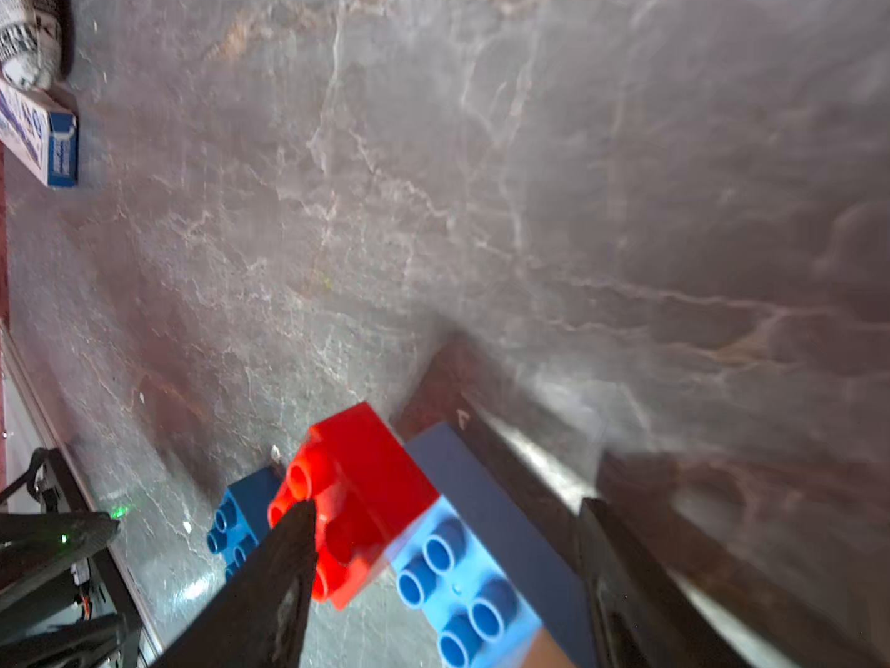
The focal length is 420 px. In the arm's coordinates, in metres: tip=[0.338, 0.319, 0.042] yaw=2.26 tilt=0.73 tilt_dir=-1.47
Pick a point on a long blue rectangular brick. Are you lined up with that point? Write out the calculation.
Long blue rectangular brick: pixel (465, 576)
Where the gripper would land if lowered straight down: (476, 501)
Offset right in the image ≈ 0.000 m
Offset up in the image ≈ -0.016 m
Image right, in the arm's axes = (cos(yaw), sin(yaw)) = (cos(2.26), sin(2.26)) = (-0.636, 0.772)
Image up, in the arm's axes = (-sin(yaw), cos(yaw)) = (-0.772, -0.636)
Move = offset right × image right + offset up × image up = 0.000 × (-0.636, 0.772) + (-0.016) × (-0.772, -0.636) = (0.012, 0.010) m
Target = tip + move = (0.338, 0.319) + (0.012, 0.010) = (0.350, 0.329) m
Length of the move = √(0.012² + 0.010²) = 0.016 m
Lined up (within 0.02 m)? 0.016 < 0.02, so yes
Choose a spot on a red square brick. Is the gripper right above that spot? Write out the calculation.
Red square brick: pixel (367, 473)
Where the gripper would land if lowered straight down: (476, 501)
Offset right in the image ≈ -0.022 m
Offset up in the image ≈ 0.006 m
Image right, in the arm's axes = (cos(yaw), sin(yaw)) = (cos(2.26), sin(2.26)) = (-0.636, 0.772)
Image up, in the arm's axes = (-sin(yaw), cos(yaw)) = (-0.772, -0.636)
Move = offset right × image right + offset up × image up = -0.022 × (-0.636, 0.772) + 0.006 × (-0.772, -0.636) = (0.009, -0.021) m
Target = tip + move = (0.338, 0.319) + (0.009, -0.021) = (0.347, 0.298) m
Length of the move = √(0.009² + (-0.021)²) = 0.023 m
Lined up (within 0.02 m)? 0.023 ≥ 0.02, so no
